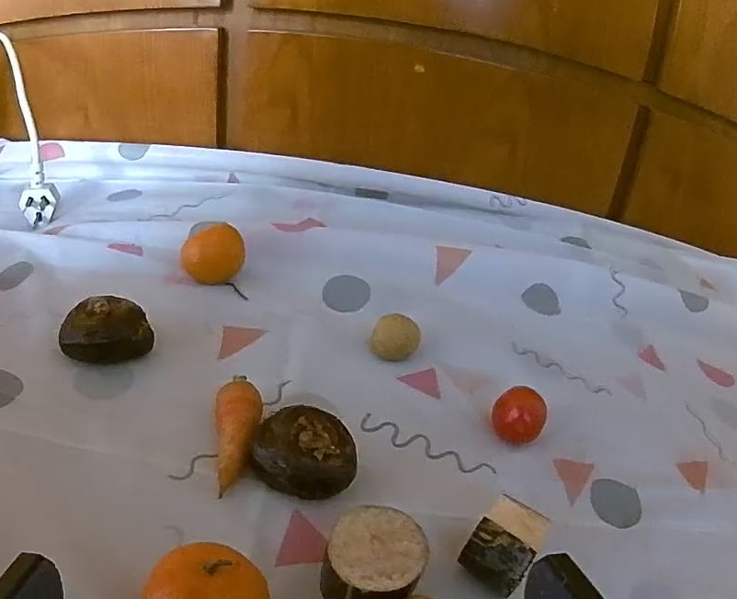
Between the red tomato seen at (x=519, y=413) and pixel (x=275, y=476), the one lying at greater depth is the red tomato seen at (x=519, y=413).
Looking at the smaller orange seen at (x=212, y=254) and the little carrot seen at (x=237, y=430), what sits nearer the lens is the little carrot.
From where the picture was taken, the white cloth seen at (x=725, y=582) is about 7.9 inches away.
